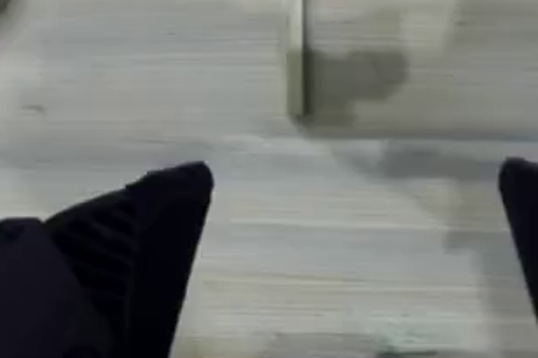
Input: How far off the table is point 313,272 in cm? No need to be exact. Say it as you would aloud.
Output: zero centimetres
